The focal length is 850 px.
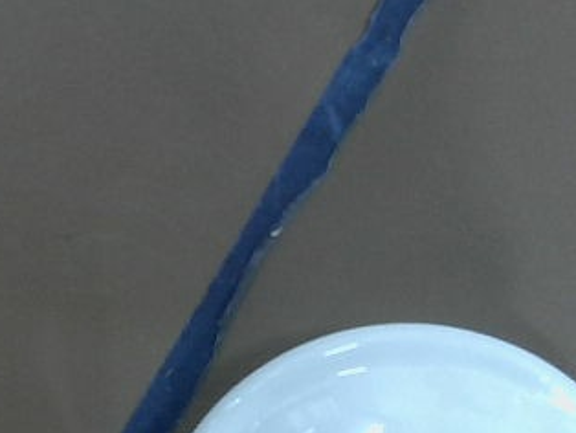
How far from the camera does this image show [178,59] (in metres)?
0.185

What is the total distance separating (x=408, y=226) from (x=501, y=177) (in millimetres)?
22

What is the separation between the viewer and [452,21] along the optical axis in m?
0.184

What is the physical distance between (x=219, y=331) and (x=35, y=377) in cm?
4.2

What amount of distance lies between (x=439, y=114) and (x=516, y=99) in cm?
1.6

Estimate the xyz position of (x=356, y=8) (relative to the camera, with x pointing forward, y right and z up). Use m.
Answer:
(0.185, 0.015, 0.044)

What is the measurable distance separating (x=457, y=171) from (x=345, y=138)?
25 mm

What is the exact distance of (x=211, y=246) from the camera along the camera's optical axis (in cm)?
18.5

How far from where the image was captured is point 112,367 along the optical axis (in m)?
0.186

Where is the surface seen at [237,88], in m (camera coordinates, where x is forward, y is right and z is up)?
(0.185, -0.011, 0.027)

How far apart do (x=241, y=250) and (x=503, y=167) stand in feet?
0.193

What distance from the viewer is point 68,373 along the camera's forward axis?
0.610 feet

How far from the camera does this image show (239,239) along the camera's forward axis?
0.608 feet

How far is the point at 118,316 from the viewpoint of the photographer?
0.186 metres

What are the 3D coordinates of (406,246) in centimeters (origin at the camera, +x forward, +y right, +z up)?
(18.5, 2.6, -0.7)

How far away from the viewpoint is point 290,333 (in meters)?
0.185

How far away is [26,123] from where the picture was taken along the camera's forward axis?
18.6 centimetres
